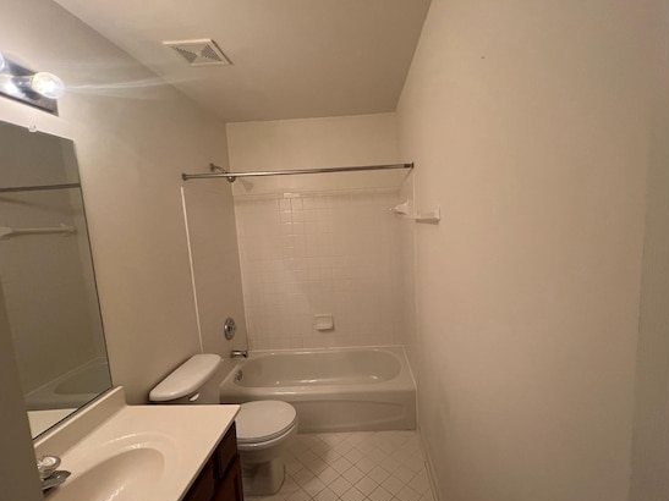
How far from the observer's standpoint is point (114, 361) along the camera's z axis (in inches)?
52.7

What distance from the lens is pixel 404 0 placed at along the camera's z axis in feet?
4.13

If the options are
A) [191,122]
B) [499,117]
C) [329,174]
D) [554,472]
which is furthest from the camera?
[329,174]

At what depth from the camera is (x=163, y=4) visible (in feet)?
4.12

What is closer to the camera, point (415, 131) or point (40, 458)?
point (40, 458)

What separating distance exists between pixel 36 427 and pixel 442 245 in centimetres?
156

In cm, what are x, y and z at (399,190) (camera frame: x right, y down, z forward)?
(56, -50, 261)

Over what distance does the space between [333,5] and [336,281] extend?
6.33ft

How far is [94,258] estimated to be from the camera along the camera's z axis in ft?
4.25

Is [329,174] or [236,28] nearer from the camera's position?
[236,28]

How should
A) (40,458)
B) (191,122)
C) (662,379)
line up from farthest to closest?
(191,122) > (40,458) > (662,379)

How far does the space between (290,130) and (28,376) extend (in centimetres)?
224

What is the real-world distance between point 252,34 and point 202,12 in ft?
0.73

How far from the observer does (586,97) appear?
45 centimetres

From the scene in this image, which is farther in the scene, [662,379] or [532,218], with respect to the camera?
[532,218]

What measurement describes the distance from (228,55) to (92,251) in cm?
112

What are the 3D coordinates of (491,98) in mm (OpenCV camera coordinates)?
(389, -373, 759)

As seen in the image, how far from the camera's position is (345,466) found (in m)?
1.90

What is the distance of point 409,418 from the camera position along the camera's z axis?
216cm

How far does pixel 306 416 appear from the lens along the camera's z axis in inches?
87.3

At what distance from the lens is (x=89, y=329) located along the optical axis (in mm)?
1254

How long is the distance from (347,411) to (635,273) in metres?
2.18

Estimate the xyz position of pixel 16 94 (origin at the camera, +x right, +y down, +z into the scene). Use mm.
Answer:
(-989, -483, 1055)
